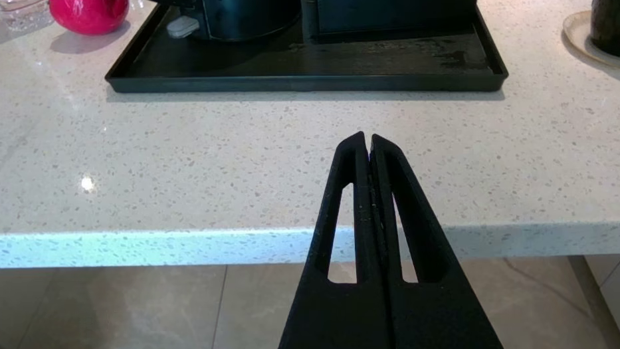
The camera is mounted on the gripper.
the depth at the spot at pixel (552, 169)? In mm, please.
Maybe 299 mm.
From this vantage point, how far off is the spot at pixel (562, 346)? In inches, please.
Roughly 41.8 in from the viewpoint.
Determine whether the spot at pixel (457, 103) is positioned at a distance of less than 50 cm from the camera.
Yes.
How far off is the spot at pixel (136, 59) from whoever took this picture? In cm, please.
Around 43.4 cm.
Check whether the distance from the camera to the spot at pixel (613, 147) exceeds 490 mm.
No.
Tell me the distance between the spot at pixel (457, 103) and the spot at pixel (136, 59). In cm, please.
It comes to 31.2 cm.
